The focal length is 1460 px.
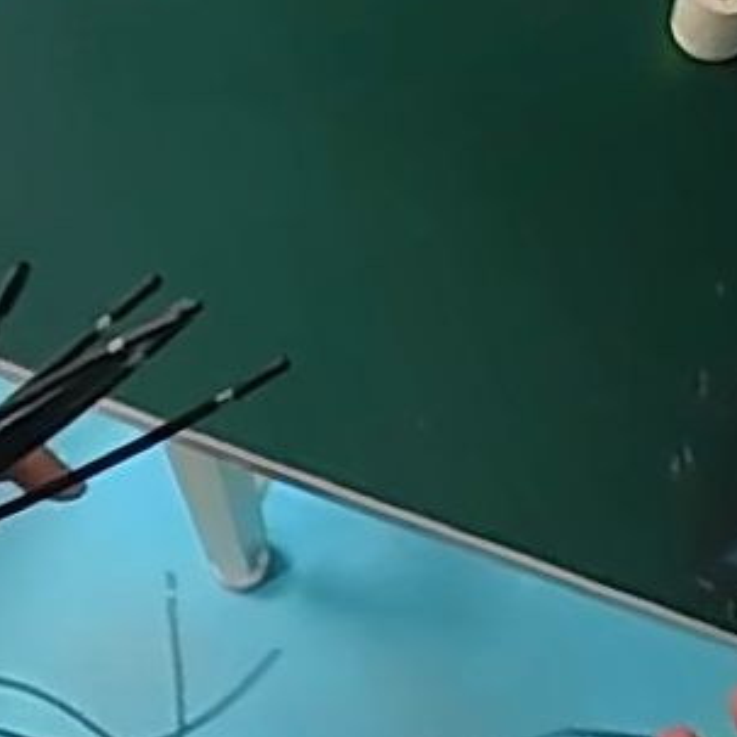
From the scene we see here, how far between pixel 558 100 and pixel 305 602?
0.736 meters

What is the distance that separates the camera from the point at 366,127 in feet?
1.994

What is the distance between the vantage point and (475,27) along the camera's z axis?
62.5cm

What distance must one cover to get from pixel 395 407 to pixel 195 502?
2.152 ft

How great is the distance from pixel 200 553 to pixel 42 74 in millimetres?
671

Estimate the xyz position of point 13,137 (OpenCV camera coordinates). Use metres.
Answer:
(-0.144, -0.094, 0.588)

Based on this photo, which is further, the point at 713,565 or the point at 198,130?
the point at 198,130

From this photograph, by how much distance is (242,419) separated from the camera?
1.871 feet

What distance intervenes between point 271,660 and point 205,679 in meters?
0.079

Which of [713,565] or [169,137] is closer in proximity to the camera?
[713,565]

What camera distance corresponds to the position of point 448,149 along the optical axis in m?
0.607

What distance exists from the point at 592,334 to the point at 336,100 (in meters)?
0.145

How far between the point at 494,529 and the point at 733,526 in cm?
8.8

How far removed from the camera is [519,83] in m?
0.618

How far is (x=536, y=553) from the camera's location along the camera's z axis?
555 mm

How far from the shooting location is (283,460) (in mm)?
564

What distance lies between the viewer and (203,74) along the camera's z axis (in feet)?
1.964

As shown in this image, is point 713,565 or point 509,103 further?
point 509,103

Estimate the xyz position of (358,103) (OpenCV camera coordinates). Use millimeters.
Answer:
(-4, -111, 609)

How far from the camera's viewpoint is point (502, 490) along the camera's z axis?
564mm

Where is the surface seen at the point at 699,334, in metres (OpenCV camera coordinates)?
(0.129, -0.013, 0.572)
